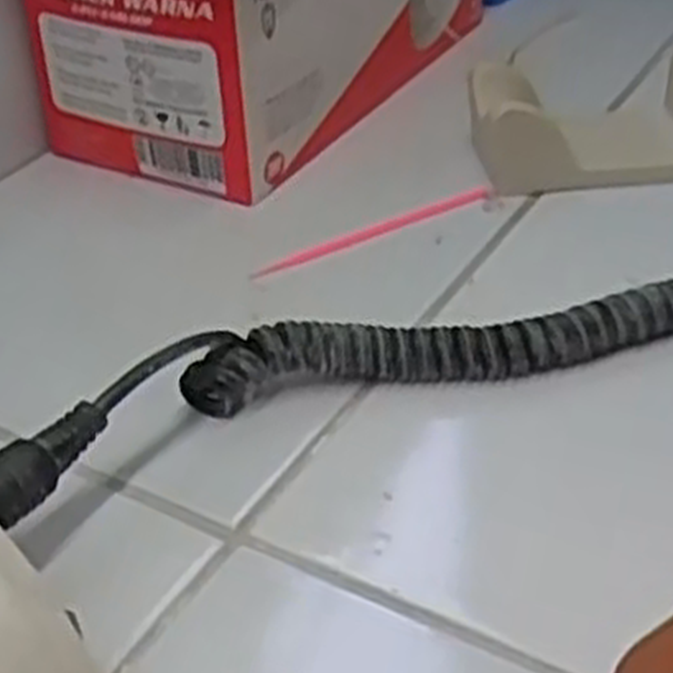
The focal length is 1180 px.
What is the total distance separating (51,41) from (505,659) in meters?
0.282

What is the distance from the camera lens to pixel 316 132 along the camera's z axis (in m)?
0.456

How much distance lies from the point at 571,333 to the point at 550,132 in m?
0.101

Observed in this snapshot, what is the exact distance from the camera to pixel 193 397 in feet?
1.100

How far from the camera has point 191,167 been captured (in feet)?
1.417

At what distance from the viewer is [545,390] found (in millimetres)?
342

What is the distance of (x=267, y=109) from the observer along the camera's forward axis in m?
0.417

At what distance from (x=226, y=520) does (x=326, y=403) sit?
5.0 cm

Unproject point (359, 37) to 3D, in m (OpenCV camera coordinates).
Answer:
(0.009, -0.118, 0.460)

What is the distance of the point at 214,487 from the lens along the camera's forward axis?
31.9 centimetres

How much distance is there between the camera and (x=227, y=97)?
1.327ft

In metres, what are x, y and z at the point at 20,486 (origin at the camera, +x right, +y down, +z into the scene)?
(-0.073, 0.035, 0.274)

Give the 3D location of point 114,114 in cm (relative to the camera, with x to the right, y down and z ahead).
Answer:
(-8.3, -8.3, 43.5)

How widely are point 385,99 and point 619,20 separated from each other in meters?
0.522

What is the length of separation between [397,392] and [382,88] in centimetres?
18.2

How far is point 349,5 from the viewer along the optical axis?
17.58 inches

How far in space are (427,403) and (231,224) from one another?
13.1 cm

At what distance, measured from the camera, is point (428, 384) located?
1.118 ft

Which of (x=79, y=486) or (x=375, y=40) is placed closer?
(x=79, y=486)
